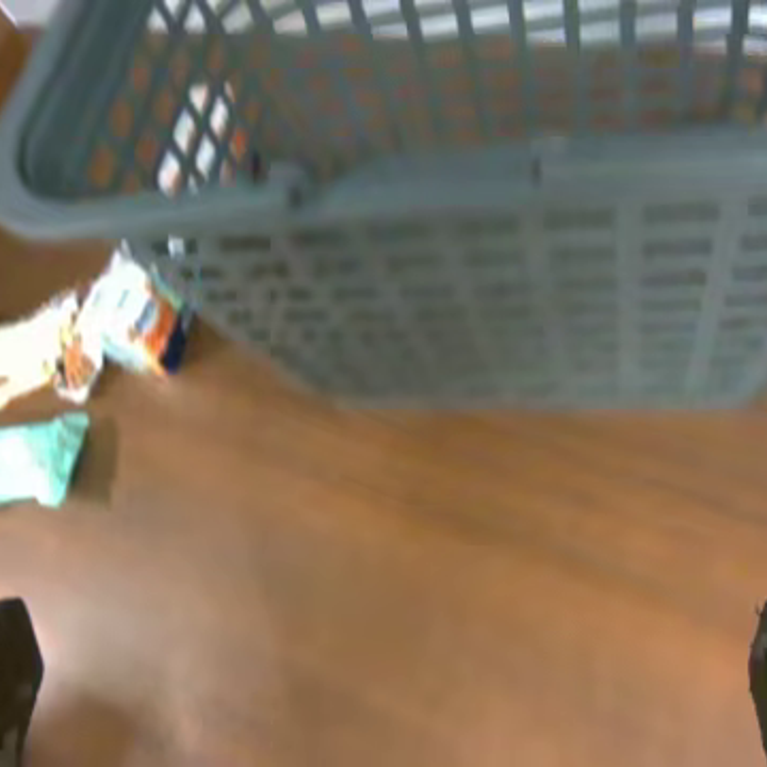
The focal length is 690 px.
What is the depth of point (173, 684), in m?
0.47
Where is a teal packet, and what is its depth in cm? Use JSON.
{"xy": [15, 461], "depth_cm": 56.4}
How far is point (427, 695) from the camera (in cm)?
42.3
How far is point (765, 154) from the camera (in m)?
0.20
